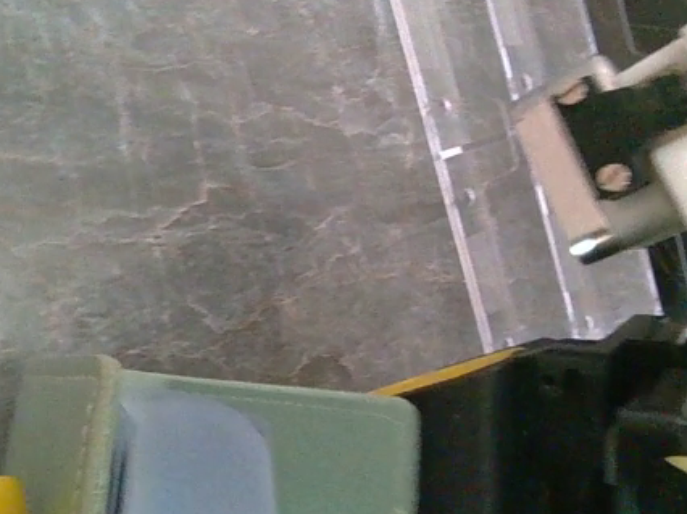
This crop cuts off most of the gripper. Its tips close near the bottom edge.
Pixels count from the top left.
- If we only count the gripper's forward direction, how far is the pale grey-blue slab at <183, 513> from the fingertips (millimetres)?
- 11 millimetres
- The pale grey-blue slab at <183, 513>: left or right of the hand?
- left
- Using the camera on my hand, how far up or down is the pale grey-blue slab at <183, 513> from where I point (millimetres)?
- 17 millimetres down
